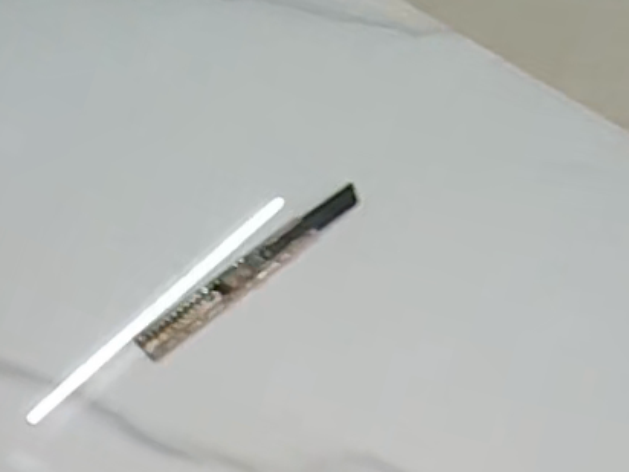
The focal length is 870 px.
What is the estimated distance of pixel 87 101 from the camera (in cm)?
64.5

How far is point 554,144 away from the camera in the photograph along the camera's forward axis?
0.65 m

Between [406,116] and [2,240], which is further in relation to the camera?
[406,116]

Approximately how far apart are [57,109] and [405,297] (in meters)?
0.29

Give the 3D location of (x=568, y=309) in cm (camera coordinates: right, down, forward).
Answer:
(17.8, 5.2, 62.3)

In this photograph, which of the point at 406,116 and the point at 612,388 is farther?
the point at 406,116

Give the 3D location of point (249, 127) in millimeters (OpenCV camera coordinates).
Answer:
(-50, -82, 661)

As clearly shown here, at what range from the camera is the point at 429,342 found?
64.6cm

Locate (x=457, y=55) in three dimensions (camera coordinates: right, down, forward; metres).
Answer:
(0.107, -0.136, 0.672)

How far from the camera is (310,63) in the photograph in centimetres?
67.2

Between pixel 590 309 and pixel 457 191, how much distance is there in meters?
0.13

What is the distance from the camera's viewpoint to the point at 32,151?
0.62 m

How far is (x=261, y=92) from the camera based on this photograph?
66.6 centimetres

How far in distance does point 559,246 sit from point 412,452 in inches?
7.12

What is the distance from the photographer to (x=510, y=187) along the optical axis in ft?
2.13

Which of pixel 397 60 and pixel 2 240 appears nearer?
pixel 2 240

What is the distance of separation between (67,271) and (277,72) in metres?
0.22

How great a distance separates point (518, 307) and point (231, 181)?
0.752 ft

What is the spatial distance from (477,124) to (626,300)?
165mm

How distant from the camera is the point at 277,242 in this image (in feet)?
1.89

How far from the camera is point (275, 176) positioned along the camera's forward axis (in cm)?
65.8
